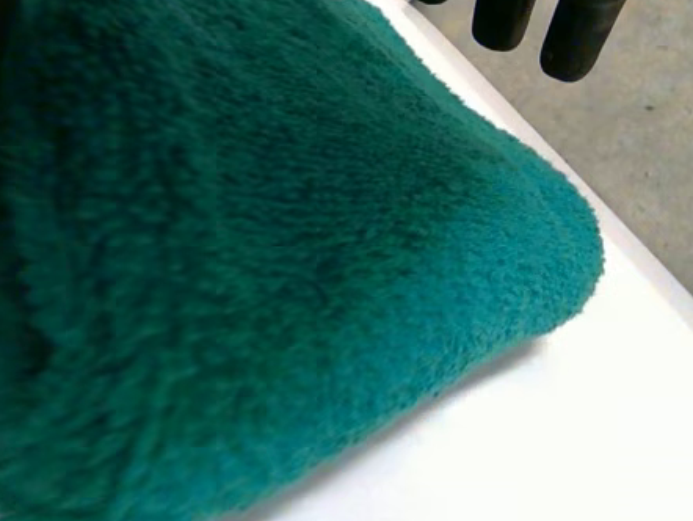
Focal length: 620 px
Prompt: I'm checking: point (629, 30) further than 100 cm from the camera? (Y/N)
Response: N

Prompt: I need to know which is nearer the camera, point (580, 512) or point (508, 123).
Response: point (580, 512)

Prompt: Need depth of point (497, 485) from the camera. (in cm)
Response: 15.8 cm

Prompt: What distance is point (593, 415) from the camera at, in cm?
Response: 22.8 cm

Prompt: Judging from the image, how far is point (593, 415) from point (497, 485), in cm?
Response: 8.6 cm

